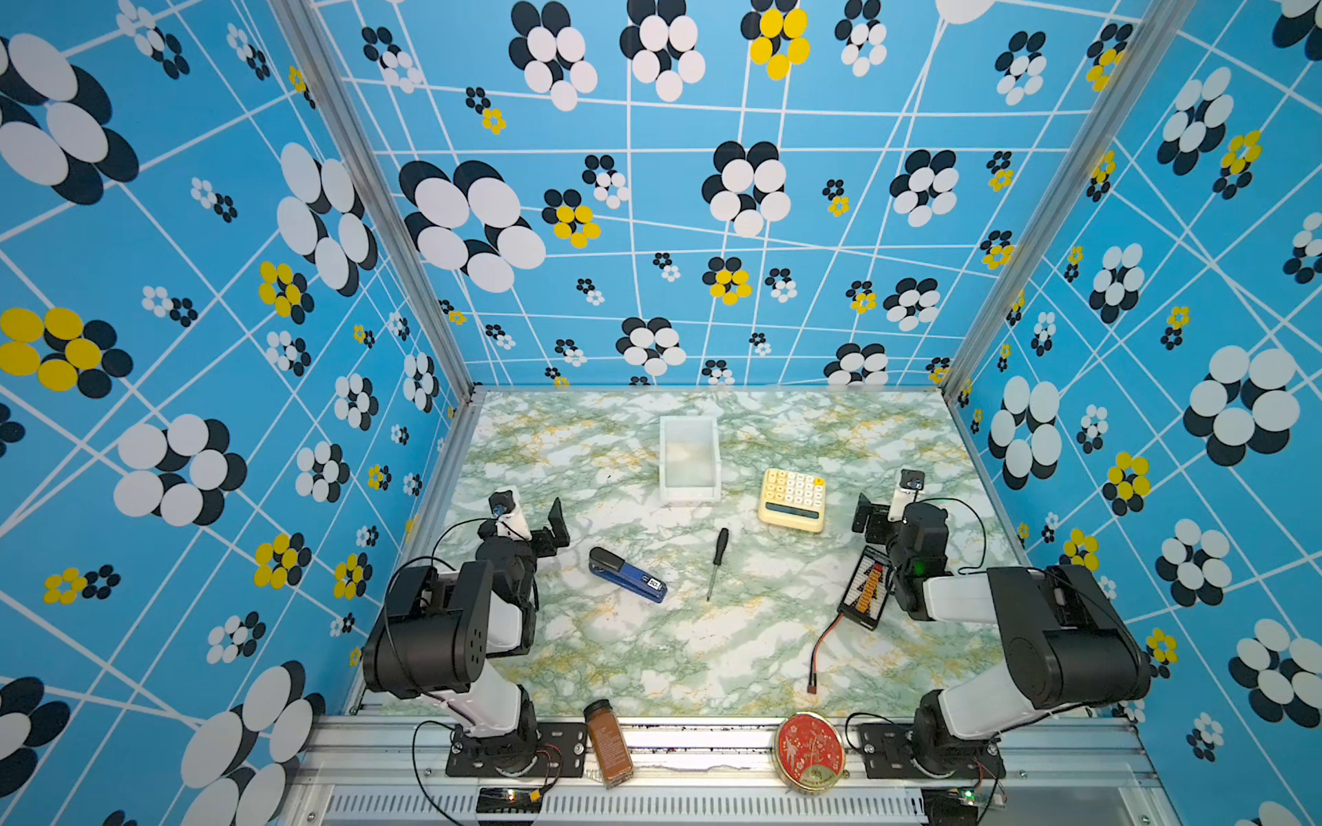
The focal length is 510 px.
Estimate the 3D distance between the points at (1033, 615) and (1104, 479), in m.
0.50
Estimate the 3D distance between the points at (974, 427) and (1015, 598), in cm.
79.8
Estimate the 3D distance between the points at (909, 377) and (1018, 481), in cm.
33.5
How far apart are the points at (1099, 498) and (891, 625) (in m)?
0.39
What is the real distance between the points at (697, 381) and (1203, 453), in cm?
89.0
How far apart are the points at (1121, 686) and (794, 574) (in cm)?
51.4
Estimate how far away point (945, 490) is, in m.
1.04
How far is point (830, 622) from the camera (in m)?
0.87
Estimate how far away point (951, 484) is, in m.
1.05
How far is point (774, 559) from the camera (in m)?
0.95
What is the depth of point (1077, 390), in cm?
89.5
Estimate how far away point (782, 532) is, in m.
0.98
